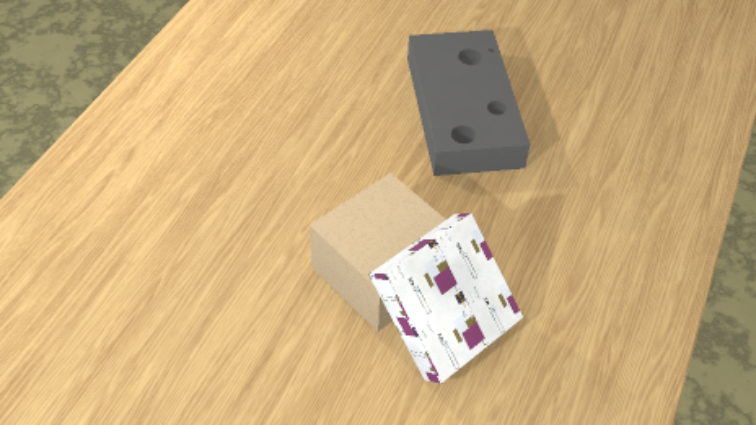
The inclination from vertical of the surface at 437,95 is 90°.
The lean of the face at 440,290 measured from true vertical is 45°.
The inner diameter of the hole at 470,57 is 30 millimeters.
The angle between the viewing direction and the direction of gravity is 40°.
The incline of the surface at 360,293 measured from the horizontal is 90°.
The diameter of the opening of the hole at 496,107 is 24 millimeters.
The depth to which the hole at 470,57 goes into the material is 13 millimeters.
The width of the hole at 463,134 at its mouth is 29 millimeters.
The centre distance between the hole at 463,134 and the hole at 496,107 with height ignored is 63 millimeters.
